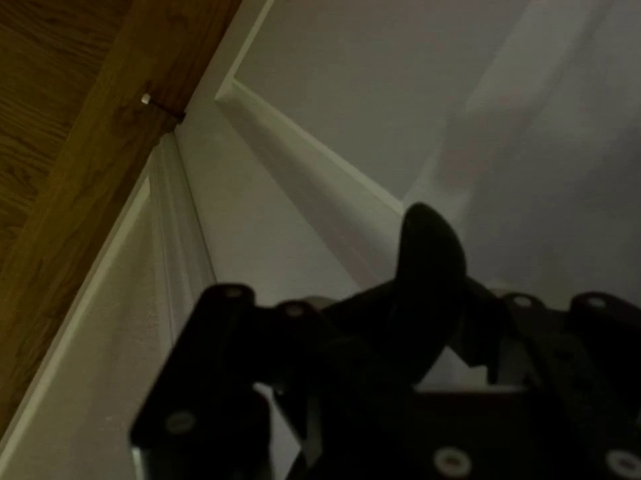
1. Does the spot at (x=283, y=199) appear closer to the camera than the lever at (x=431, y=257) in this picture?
No.
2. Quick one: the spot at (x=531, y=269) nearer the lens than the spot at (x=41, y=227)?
Yes.
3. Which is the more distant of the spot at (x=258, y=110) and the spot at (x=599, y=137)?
spot at (x=258, y=110)
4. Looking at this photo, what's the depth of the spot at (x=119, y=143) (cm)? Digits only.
95.5
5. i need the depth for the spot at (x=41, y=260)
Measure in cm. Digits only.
99.6
